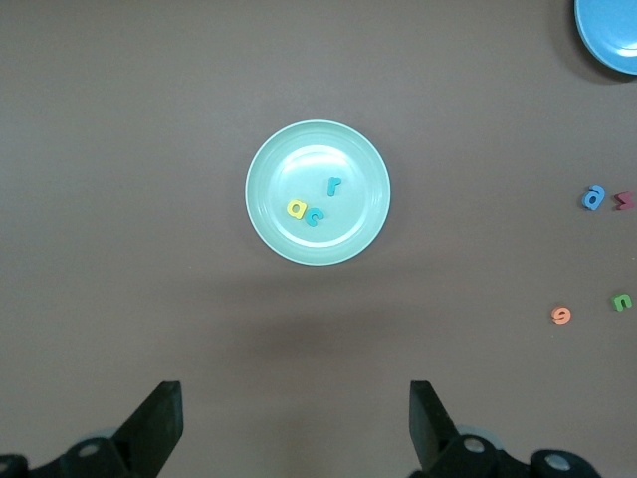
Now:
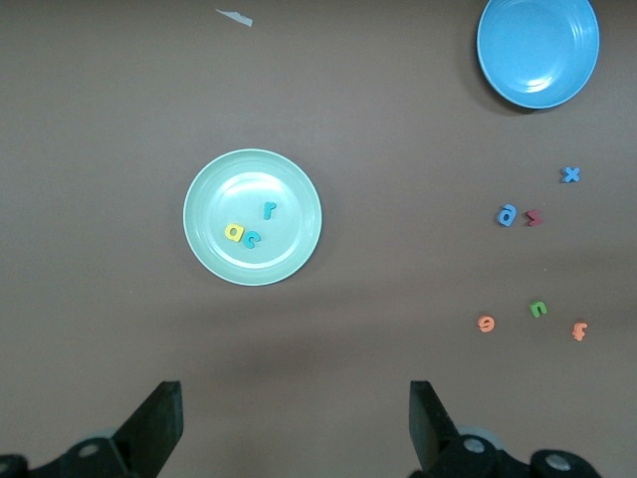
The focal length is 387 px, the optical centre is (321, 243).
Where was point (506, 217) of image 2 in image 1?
[592, 200]
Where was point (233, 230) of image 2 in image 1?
[295, 207]
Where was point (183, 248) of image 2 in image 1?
[243, 224]
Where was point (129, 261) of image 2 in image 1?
[189, 236]
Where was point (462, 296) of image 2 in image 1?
[536, 284]
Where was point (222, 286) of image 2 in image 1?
[282, 264]
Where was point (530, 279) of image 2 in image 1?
[615, 269]
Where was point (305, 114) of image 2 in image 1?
[375, 82]
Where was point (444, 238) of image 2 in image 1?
[520, 221]
